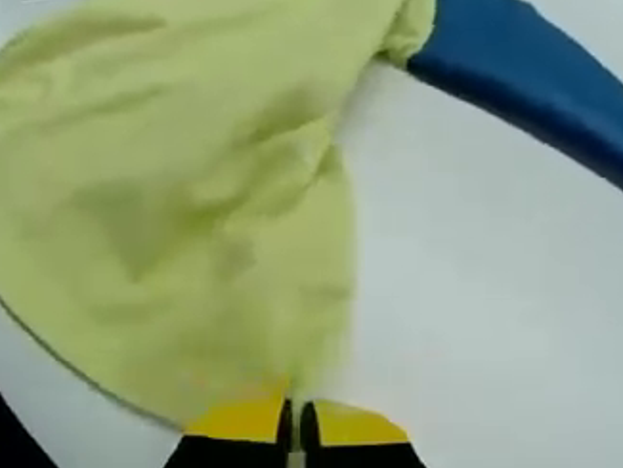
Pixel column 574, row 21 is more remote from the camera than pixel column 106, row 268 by 4 in.
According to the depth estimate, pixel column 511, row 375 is 5 in from the camera.
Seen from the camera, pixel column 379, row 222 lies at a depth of 6 in.
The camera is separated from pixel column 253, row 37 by 8 in.
